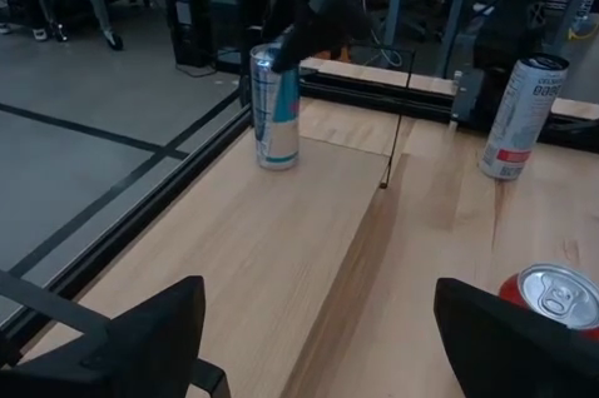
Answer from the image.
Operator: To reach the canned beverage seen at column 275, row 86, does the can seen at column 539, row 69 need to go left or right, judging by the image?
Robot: left
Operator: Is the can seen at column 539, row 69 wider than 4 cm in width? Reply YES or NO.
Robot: YES.
